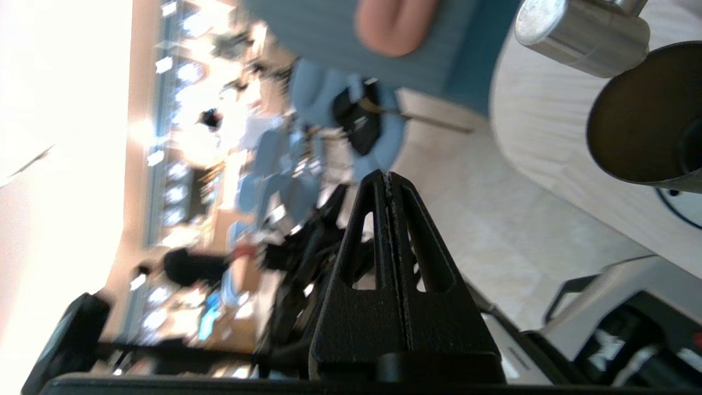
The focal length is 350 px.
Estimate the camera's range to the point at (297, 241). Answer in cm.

68 cm

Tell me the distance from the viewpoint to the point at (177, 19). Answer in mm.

4734 mm

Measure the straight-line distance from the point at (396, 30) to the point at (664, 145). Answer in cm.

96 cm

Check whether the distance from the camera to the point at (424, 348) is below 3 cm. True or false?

false

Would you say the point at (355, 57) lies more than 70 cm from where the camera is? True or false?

true

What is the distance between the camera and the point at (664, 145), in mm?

238 mm

